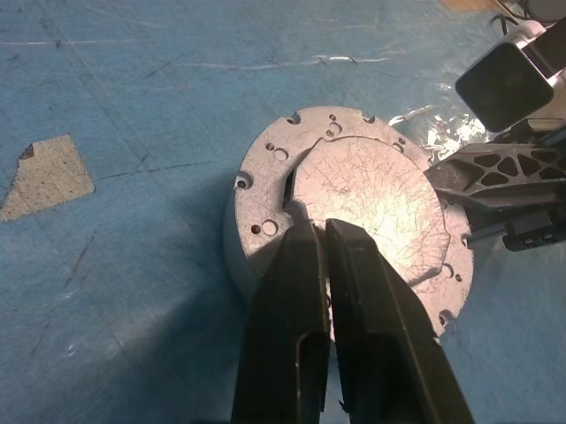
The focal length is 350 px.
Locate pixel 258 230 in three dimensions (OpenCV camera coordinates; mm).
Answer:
(-8, 6, 108)

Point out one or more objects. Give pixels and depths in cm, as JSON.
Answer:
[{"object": "lid", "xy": [377, 208], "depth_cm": 12.2}]

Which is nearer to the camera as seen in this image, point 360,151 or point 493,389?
point 360,151

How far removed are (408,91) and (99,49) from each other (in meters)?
0.232

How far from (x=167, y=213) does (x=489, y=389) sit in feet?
0.591

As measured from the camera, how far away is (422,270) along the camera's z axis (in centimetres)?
12.1

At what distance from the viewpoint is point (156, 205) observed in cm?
12.8

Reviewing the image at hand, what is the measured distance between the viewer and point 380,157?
13.4cm

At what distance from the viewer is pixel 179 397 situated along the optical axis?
4.03 inches

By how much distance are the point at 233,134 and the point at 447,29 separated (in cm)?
39.6

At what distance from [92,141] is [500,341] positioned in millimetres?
232

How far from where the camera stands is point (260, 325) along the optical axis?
0.063m

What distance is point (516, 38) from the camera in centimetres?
16.2

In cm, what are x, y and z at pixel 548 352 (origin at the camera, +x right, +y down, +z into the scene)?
(16.6, 8.9, 21.7)

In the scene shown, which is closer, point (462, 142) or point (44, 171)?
point (44, 171)

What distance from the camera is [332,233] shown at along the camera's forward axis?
0.094 m

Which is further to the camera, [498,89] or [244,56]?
[244,56]

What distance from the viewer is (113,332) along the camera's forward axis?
0.102 meters
